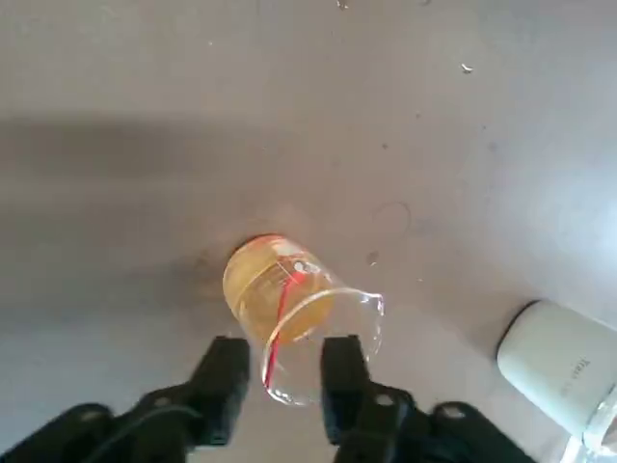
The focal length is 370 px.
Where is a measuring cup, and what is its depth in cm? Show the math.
Pixel: (287, 301)
Opposite edges: (261, 373), (325, 268)
Size in the image = √((325 − 261)² + (373 − 268)²) = 123 px
True size ≈ 7.2 cm
Depth = focal length × true size ÷ size in the image = 370 × 7.2 ÷ 123 = 21.7 cm
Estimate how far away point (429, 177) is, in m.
0.325
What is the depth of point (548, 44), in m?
0.332
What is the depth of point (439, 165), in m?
0.326
